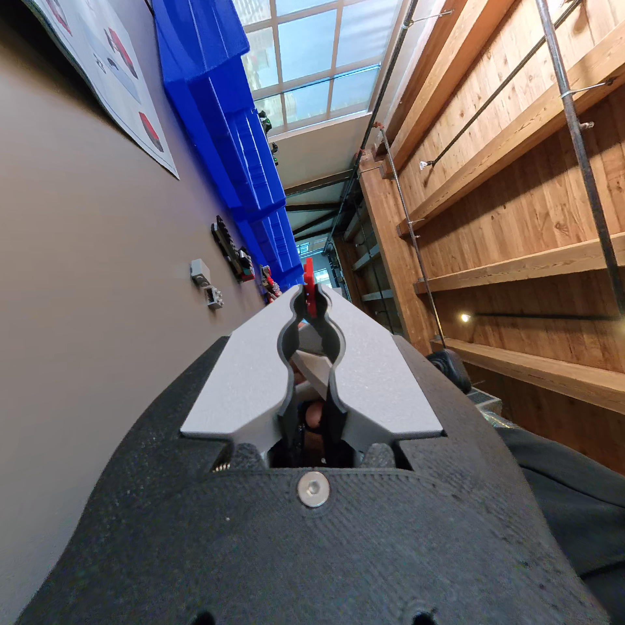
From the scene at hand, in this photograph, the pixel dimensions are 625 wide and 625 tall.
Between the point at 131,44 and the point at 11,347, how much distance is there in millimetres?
302

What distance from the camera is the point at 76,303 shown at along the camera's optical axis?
0.096 meters

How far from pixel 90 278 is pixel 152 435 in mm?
79

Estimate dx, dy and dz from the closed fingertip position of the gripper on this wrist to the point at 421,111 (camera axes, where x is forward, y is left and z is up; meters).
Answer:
(3.373, -1.464, 2.682)

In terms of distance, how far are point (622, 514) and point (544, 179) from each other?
334.2 centimetres

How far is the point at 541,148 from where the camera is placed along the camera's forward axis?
2.454 meters

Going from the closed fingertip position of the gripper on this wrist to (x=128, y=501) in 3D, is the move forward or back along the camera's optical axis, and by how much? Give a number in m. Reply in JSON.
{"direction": "back", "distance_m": 0.100}

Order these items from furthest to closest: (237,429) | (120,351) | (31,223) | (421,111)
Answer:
(421,111)
(120,351)
(31,223)
(237,429)

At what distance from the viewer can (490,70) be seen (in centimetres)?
272.4

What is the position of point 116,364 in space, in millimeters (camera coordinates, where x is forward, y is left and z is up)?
(106, 79, -21)

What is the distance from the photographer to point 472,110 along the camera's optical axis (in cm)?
307.8

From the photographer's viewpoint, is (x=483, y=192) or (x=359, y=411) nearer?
(x=359, y=411)

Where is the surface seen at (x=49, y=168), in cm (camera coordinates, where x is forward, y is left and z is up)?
(10.2, 10.2, 5.6)

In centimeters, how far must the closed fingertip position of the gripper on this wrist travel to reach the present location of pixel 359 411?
9.5

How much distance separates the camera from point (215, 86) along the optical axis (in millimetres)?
511

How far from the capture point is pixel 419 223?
4.639 metres

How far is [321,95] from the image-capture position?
3.669 meters

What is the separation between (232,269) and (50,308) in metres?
0.282

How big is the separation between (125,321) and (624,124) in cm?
318.0

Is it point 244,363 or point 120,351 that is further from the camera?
point 120,351

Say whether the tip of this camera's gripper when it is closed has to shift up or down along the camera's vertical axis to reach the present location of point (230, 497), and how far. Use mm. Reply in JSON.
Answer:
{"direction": "down", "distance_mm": 51}

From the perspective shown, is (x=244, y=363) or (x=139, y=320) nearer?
(x=244, y=363)

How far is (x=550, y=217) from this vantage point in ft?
8.393

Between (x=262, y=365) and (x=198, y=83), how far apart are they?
345mm

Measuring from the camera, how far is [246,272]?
360 millimetres

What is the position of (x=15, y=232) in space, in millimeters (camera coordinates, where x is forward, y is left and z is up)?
(81, 92, 25)

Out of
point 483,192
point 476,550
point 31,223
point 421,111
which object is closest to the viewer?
point 476,550
